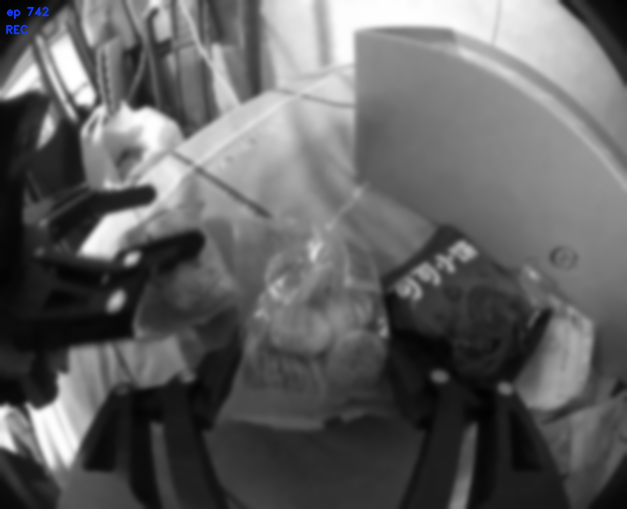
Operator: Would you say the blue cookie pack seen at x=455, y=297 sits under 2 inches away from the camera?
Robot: No.
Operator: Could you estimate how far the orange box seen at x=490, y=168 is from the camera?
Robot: 3.6 inches.
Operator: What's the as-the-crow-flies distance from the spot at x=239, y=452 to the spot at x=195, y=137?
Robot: 12.2 inches.
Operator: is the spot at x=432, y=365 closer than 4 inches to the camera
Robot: Yes.
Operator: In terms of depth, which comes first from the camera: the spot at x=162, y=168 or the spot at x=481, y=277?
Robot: The spot at x=481, y=277.
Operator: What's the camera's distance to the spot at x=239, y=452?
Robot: 4.1 inches.
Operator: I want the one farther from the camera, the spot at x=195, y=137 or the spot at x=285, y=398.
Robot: The spot at x=195, y=137.
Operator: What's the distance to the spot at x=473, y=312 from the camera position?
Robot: 3.5 inches.
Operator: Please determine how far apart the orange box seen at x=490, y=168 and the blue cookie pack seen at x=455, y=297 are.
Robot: 2.7 inches.
